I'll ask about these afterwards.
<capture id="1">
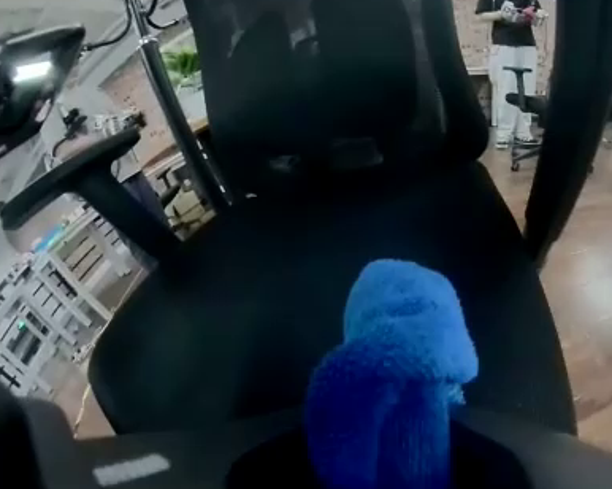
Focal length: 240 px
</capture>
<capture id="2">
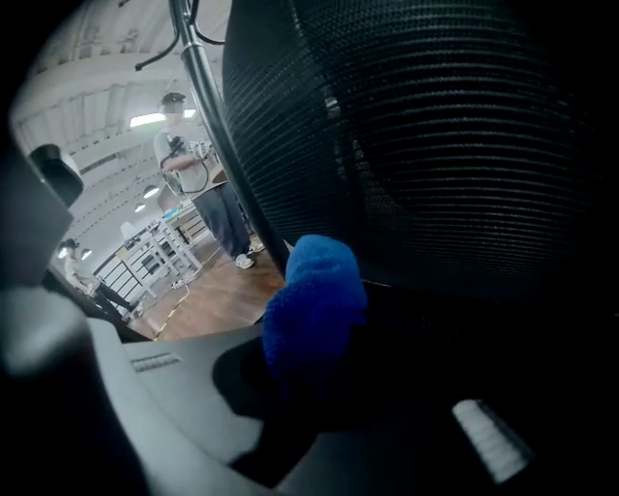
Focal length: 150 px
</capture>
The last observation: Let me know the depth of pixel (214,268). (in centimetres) 147.1 cm
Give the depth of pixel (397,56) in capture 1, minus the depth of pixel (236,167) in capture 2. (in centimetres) 4.4 cm
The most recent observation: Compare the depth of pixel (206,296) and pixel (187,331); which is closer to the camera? Pixel (187,331)
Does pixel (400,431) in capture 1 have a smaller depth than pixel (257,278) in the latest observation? Yes
